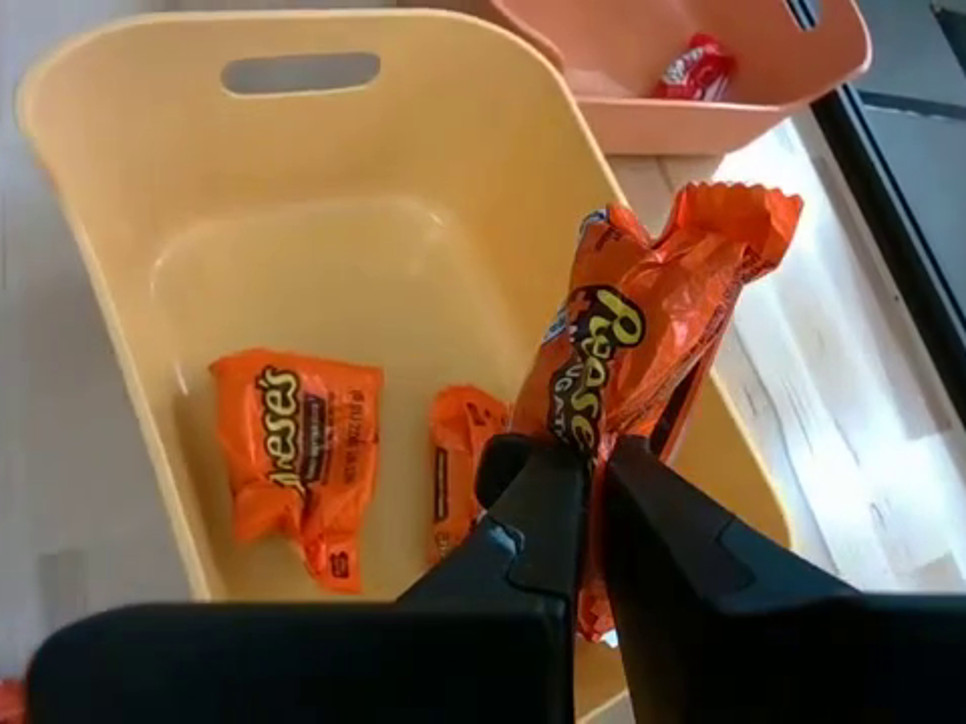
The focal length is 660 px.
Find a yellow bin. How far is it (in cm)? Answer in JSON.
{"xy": [337, 222], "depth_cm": 24.3}
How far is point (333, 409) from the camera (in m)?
0.196
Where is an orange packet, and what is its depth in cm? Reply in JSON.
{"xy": [296, 401], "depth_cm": 19.3}
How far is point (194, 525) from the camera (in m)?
0.159
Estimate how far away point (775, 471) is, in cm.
28.8
